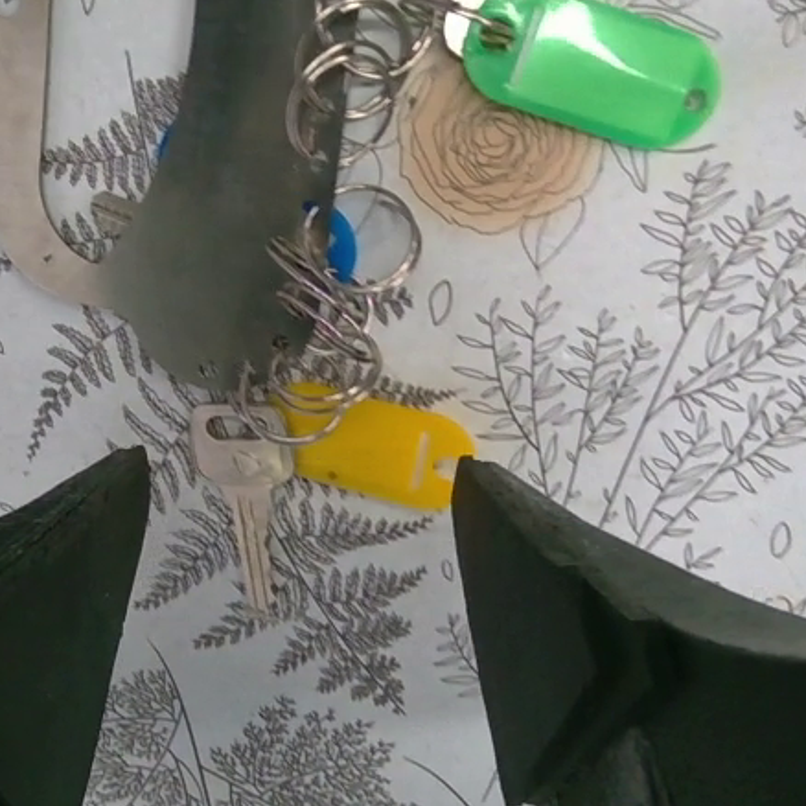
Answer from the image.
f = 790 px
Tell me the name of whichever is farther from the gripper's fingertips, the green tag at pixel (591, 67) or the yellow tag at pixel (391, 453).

green tag

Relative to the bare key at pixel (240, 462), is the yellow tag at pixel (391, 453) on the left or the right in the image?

right

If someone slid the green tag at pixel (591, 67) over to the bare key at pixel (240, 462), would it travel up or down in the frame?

down

